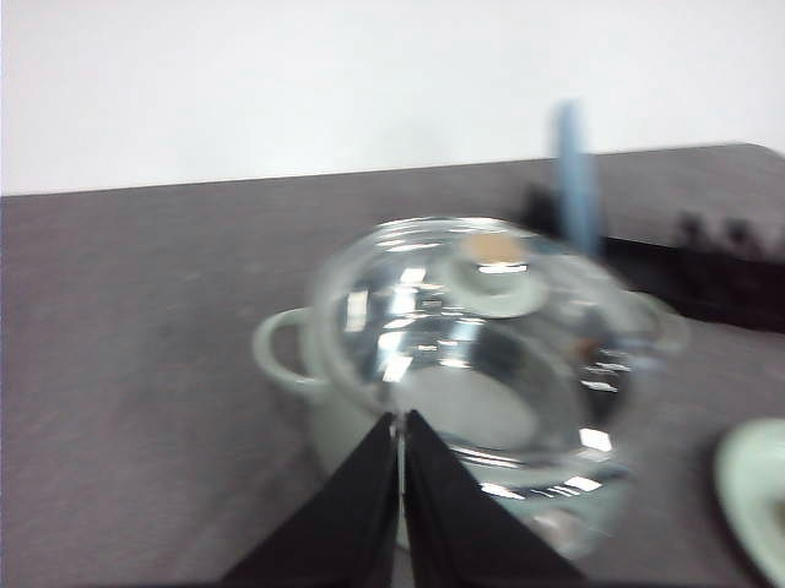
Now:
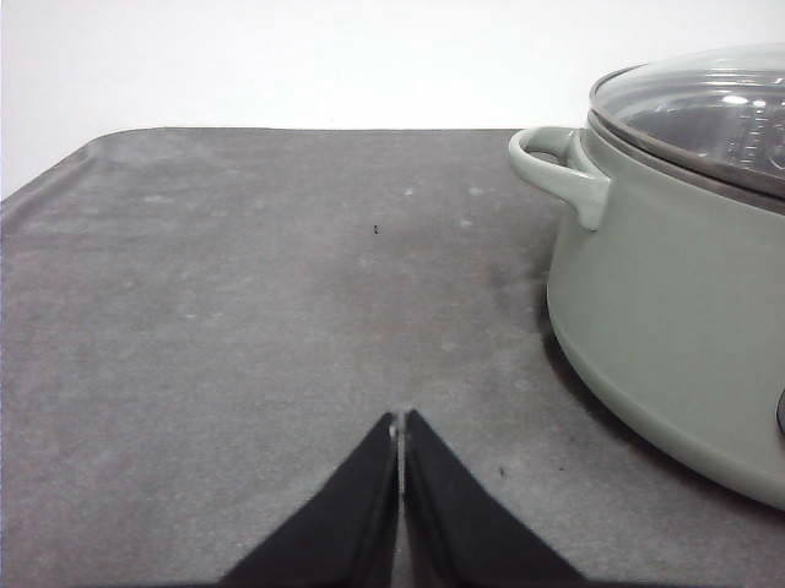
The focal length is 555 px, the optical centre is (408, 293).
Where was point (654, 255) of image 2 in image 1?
[355, 433]
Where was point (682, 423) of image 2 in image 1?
hidden
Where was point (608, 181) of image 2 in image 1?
[327, 382]
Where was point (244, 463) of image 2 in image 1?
out of view
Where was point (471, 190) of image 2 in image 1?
[249, 267]
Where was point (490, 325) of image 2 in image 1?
[270, 427]
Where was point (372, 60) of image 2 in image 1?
[135, 126]
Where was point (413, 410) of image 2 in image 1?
[216, 531]
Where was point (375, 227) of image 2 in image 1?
[165, 328]
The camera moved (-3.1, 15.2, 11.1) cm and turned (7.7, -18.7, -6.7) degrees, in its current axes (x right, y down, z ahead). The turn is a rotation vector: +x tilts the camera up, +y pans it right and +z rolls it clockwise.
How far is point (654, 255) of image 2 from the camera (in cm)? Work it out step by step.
Same point in image 1: (355, 433)
Lens distortion: small
With the camera's turn undone = (355, 433) rotated by (-7.7, 18.7, 6.7) degrees = (518, 523)
Parallax in y = 523 - 255 = 268 px
Pixels from centre = 523 - 293 = 230 px
Depth = (focal length × move down - pixels from centre × move ahead) / parallax = (555 × 15.2 - 230 × 11.1) / 268 = (8436 - 2553) / 268 = 5883 / 268 = 22.0 cm
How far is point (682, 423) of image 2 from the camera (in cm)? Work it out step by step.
Same point in image 1: hidden, so can't triangulate
Estimated depth ≈ 23.2 cm
